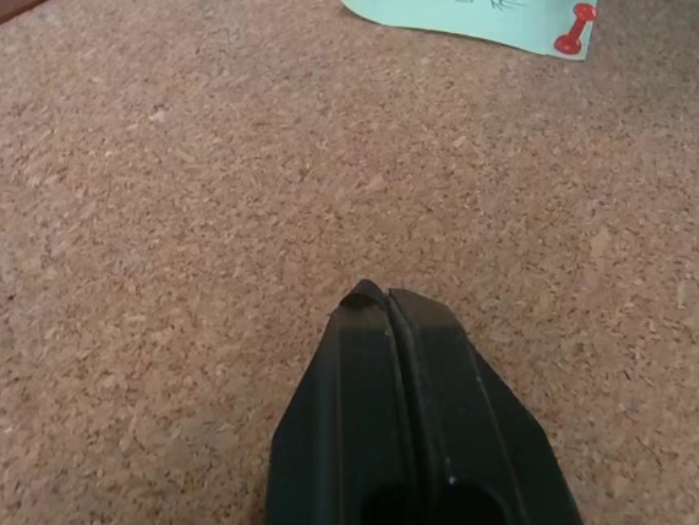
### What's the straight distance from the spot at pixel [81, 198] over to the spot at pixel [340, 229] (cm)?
Looks like 6.0 cm.

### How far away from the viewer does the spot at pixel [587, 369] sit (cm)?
9.9 cm, roughly.

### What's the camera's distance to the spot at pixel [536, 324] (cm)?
The depth is 10.5 cm.

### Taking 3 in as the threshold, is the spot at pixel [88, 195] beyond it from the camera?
Yep.

